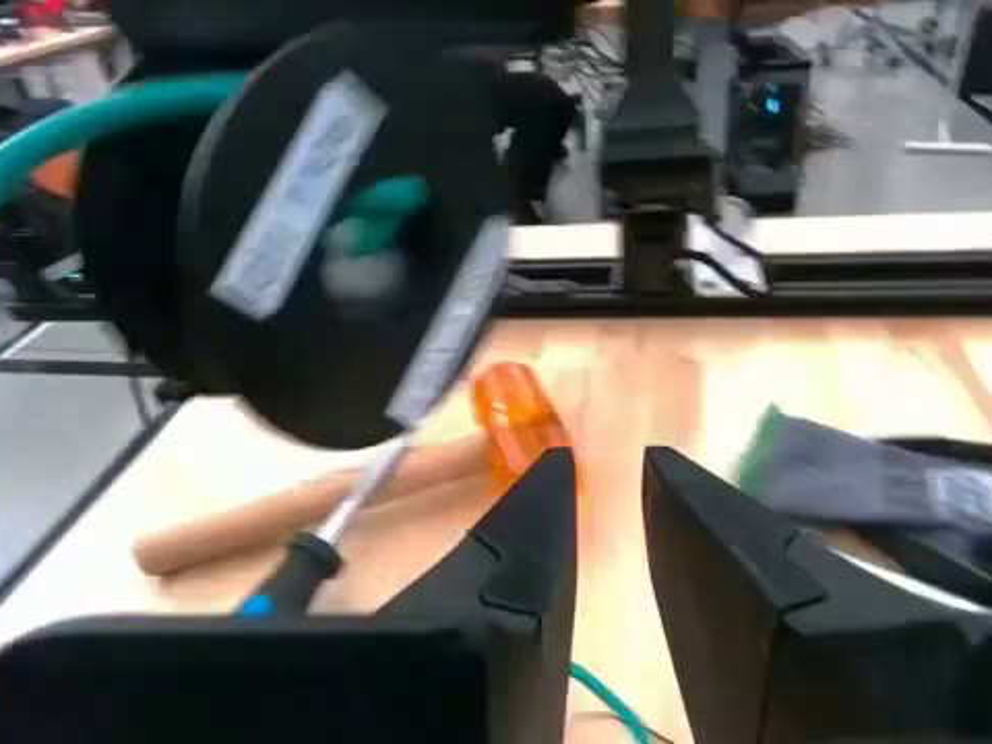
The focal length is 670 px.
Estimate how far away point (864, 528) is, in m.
0.344
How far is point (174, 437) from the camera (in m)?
0.497
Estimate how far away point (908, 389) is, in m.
0.450
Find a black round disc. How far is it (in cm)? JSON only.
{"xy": [308, 348], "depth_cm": 10.0}
